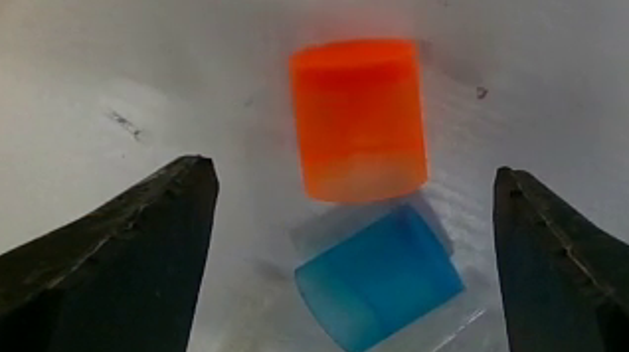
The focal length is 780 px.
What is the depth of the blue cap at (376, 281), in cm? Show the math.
True size ≈ 3.4 cm
Edges: (317, 317), (442, 242)
Size in the image = √((442 − 317)² + (317 − 242)²) = 146 px
Distance from the camera = focal length × true size ÷ size in the image = 780 × 3.4 ÷ 146 = 18.2 cm
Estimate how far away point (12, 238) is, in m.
0.18
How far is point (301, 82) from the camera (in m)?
0.16
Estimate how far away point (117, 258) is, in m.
0.10
